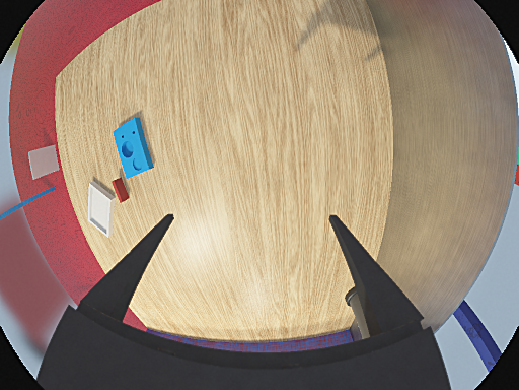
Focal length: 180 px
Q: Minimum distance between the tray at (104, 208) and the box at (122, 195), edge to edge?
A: 3.9 cm
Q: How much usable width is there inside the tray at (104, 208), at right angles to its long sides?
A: 7.3 cm
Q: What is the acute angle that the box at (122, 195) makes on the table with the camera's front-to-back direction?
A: 19°
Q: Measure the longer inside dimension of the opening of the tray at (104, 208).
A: 10.9 cm
